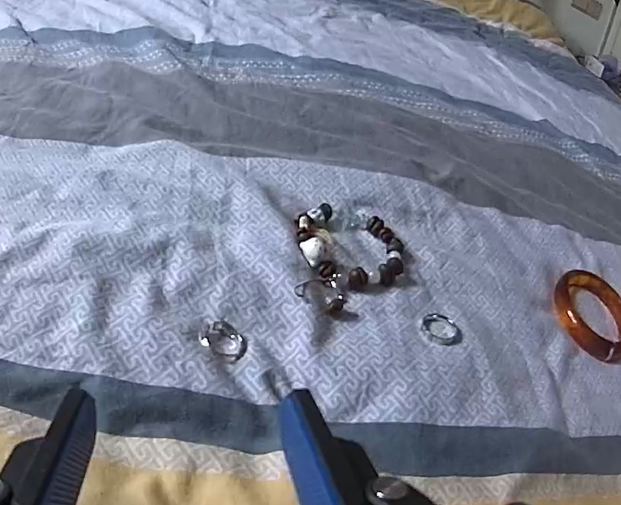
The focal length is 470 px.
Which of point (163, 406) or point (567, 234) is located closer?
point (163, 406)

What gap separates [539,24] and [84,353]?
1.526 m

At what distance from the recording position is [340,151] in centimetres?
34.5

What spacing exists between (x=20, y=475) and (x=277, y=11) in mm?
701

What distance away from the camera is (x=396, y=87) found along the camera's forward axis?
493 mm

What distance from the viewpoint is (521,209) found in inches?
14.12

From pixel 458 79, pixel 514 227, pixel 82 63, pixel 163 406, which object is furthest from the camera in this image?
pixel 458 79

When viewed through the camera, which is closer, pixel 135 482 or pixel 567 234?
pixel 135 482

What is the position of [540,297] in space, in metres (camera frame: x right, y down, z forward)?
(0.158, 0.027, 0.287)

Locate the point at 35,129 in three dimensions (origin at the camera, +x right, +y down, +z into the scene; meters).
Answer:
(-0.197, -0.096, 0.291)

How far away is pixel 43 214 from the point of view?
0.231m

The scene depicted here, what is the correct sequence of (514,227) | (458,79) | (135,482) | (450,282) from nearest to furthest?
(135,482) < (450,282) < (514,227) < (458,79)

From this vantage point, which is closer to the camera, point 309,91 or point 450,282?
point 450,282

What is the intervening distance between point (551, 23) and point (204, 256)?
154.4 cm

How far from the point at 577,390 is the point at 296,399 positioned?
214 millimetres

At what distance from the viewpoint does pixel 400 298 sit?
0.249 meters

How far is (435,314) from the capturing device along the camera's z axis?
0.248m

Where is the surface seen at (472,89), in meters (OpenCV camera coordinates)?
(0.227, -0.214, 0.574)

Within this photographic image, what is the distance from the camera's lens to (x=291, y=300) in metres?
0.227

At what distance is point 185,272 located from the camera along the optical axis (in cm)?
22.2

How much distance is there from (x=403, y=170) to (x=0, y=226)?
10.89 inches

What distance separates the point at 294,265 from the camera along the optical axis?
9.56 inches

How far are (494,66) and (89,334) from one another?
2.500ft
